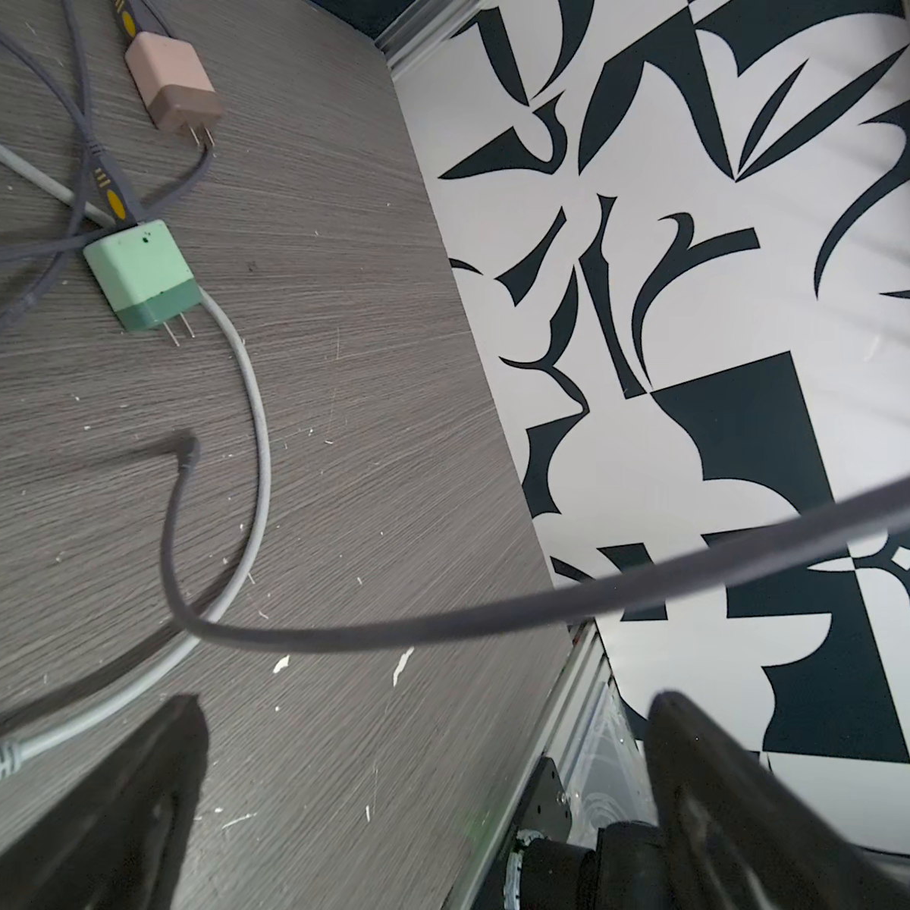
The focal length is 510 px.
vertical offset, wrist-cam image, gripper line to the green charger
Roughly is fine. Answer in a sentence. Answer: Seen from the wrist camera, the green charger sits off the gripper axis vertically, at 5 cm up.
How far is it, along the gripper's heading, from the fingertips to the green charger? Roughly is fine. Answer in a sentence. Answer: The forward offset of the green charger from the gripper's fingertips along the approach axis is 21 cm.
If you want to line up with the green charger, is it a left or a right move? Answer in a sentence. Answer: To center on the green charger, the arm must translate left.
